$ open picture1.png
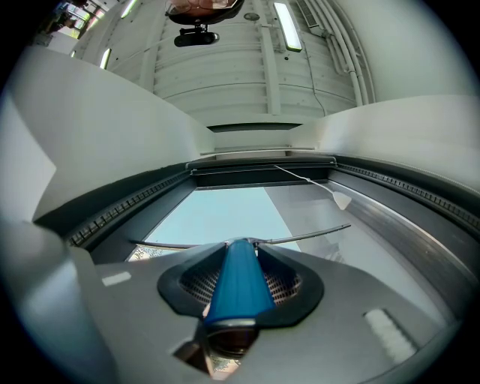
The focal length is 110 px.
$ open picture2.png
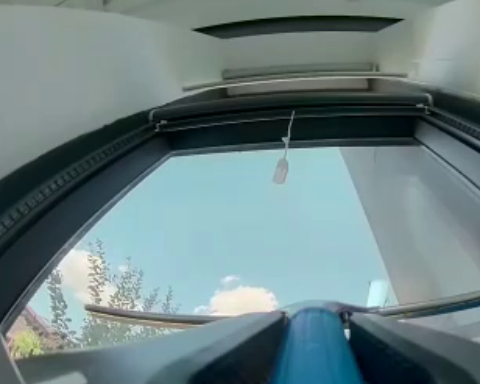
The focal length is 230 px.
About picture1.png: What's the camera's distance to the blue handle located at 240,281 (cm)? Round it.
7 centimetres.
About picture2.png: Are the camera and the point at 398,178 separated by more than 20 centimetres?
yes
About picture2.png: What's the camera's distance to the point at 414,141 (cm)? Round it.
46 centimetres from the camera.
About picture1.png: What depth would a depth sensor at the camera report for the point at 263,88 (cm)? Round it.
Around 117 centimetres.
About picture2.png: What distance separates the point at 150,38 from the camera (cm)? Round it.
I'd say 61 centimetres.
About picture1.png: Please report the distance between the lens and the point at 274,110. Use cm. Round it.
Somewhere near 111 centimetres.
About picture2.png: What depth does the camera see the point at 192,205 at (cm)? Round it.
44 centimetres.
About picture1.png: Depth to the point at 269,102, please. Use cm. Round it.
113 centimetres, roughly.
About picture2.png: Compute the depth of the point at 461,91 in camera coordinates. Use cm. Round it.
33 centimetres from the camera.
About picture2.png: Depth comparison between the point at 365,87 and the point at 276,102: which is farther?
Probably the point at 365,87.
